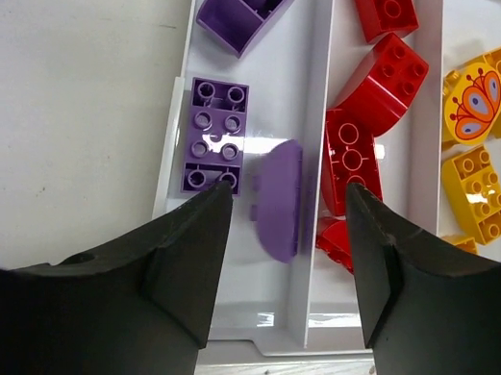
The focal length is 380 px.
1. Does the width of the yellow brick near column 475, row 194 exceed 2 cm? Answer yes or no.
Yes.
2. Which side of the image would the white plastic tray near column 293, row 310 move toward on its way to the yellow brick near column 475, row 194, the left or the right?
Right.
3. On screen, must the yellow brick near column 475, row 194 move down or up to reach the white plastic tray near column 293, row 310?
Down.
